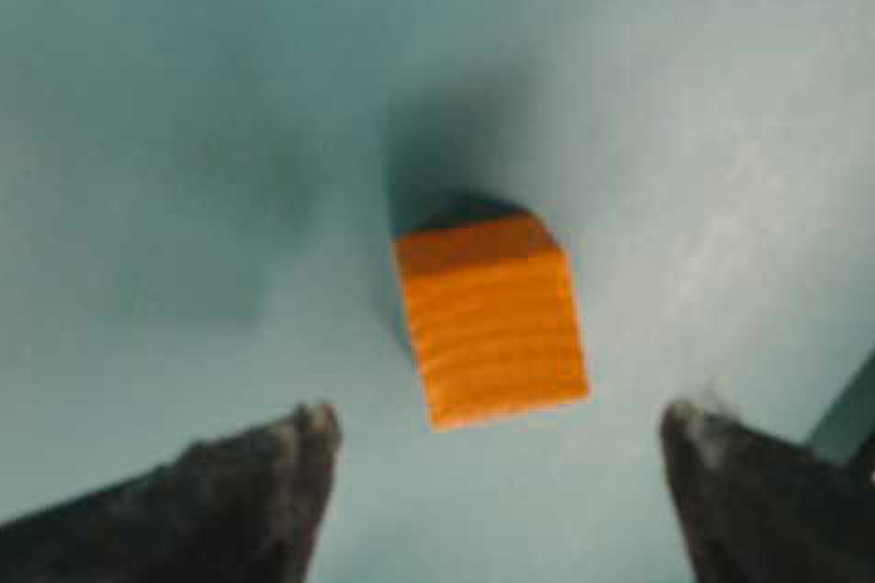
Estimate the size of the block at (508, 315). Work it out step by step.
Actual span ≈ 2.5 cm
Edge pixels: (411, 334), (574, 303)
Span in the image = √((574 − 411)² + (334 − 303)²) = 166 px
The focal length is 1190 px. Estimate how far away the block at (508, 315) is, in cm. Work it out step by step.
Depth = focal length × actual span ÷ span in the image = 1190 × 2.5 ÷ 166 = 17.9 cm
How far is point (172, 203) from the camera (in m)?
0.19
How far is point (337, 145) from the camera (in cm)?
19.2
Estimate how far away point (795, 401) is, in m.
0.22
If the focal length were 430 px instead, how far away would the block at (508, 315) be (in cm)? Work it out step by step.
Depth = focal length × actual span ÷ span in the image = 430 × 2.5 ÷ 166 = 6.5 cm
